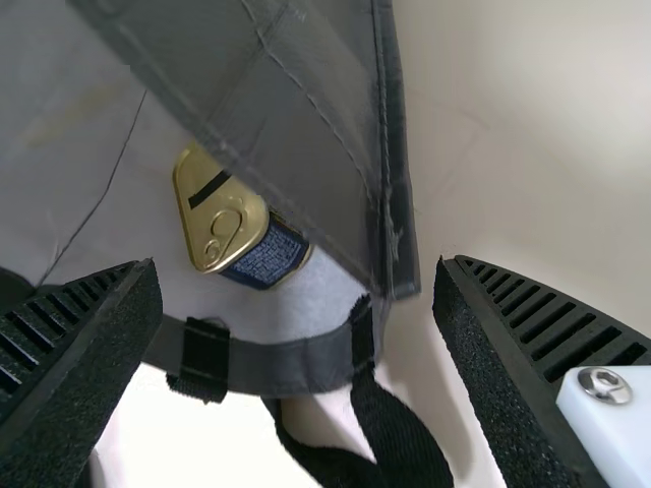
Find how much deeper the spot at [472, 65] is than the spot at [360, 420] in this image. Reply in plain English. The spot at [472, 65] is more remote from the camera than the spot at [360, 420] by 0.037 metres.
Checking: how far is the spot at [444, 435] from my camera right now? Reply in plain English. Relative to the camera, the spot at [444, 435] sits at a depth of 0.168 metres.
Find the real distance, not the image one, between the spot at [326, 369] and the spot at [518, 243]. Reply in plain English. distance from the spot at [326, 369] to the spot at [518, 243] is roughly 0.113 metres
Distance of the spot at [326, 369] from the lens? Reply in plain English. From where the picture was taken, the spot at [326, 369] is about 0.210 metres away.
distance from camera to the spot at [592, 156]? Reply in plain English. The spot at [592, 156] is at a depth of 0.162 metres.
